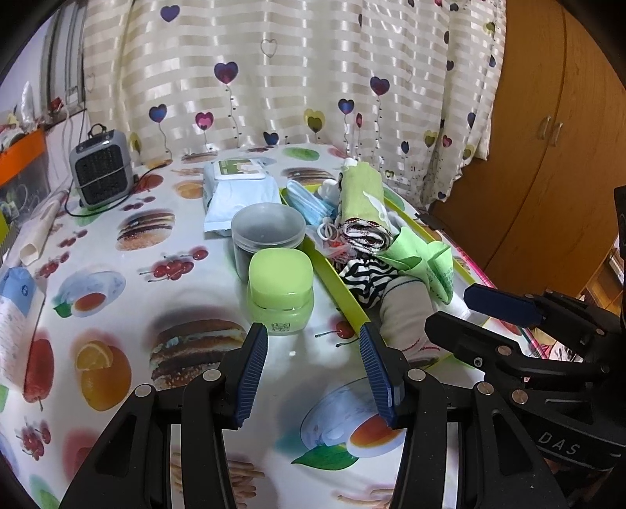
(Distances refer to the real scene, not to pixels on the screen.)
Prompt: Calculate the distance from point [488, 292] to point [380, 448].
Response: Estimated: 5.3 in.

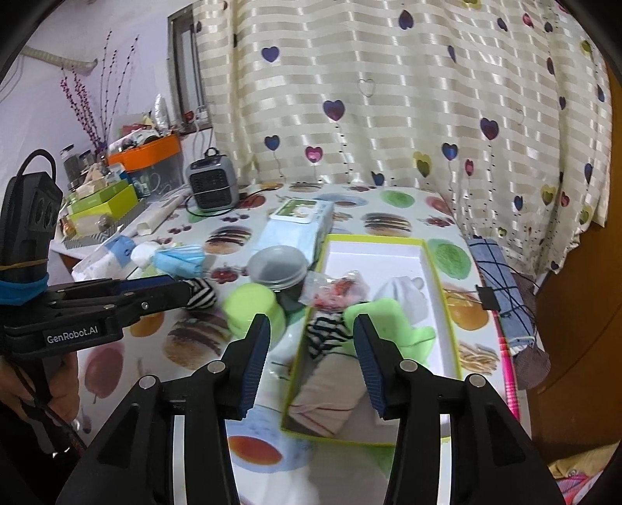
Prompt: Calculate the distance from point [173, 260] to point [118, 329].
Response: Estimated: 10.1 in.

